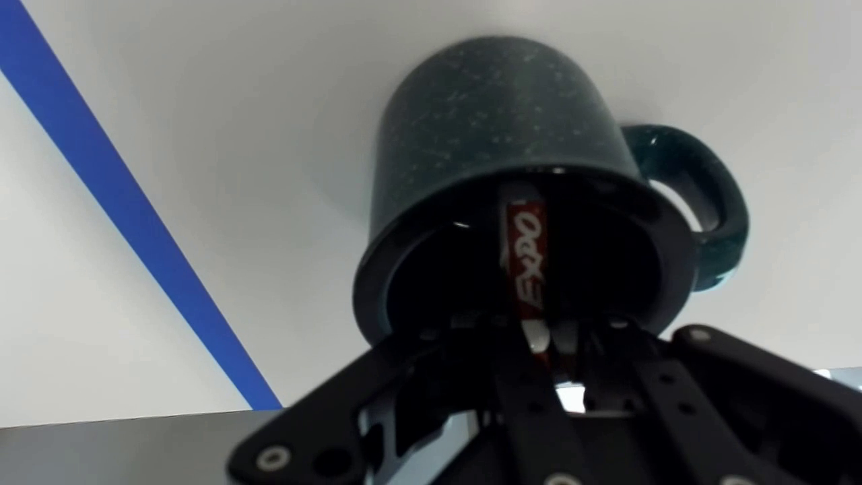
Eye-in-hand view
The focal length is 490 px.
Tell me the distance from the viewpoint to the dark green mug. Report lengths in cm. 12.2
